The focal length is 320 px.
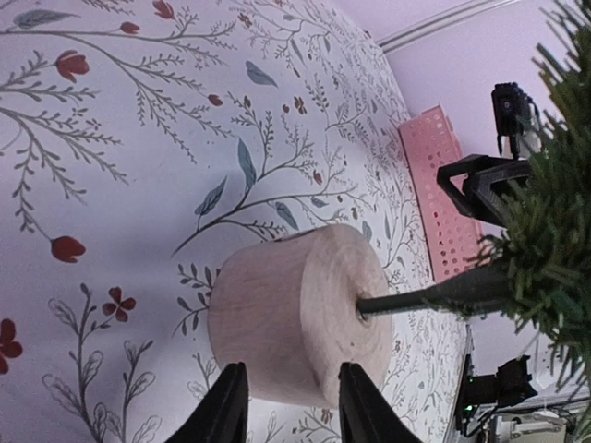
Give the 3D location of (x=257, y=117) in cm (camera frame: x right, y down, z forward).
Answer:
(-2.2, -6.2, 18.8)

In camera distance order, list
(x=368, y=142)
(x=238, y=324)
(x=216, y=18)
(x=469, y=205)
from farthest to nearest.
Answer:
(x=368, y=142) → (x=469, y=205) → (x=216, y=18) → (x=238, y=324)

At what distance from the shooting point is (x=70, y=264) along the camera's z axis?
0.085 m

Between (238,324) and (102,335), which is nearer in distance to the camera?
(102,335)

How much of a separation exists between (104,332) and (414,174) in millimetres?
470

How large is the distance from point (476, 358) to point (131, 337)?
0.887 m

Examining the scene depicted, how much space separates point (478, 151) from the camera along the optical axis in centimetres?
61.6

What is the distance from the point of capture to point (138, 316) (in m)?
0.100

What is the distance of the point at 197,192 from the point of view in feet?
0.451

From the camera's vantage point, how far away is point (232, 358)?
0.379ft

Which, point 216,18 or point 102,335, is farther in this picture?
point 216,18

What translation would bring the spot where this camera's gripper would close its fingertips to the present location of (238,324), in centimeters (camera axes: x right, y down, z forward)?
(-2.1, -1.1, 2.2)

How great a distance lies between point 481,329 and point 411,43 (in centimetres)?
74.6

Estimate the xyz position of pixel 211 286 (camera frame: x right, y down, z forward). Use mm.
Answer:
(-35, 30, 131)

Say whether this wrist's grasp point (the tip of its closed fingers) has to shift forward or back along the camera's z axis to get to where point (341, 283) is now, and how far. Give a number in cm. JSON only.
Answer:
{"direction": "forward", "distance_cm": 2.8}

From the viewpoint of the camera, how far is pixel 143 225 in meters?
0.112

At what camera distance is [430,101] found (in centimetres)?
65.6

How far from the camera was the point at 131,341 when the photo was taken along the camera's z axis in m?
0.095

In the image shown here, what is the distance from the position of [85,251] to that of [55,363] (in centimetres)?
3.9

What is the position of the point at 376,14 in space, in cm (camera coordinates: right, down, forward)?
(16.9, -41.1, 53.2)

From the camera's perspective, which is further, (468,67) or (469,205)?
(468,67)

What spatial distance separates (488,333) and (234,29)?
2.807ft

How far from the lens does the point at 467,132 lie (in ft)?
2.043

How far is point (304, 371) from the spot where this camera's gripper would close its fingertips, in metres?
0.005

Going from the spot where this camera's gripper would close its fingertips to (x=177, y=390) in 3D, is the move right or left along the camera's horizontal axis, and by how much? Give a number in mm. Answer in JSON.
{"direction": "left", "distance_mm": 44}

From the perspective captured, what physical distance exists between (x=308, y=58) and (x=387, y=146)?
0.583 ft

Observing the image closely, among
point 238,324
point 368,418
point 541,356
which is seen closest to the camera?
point 368,418
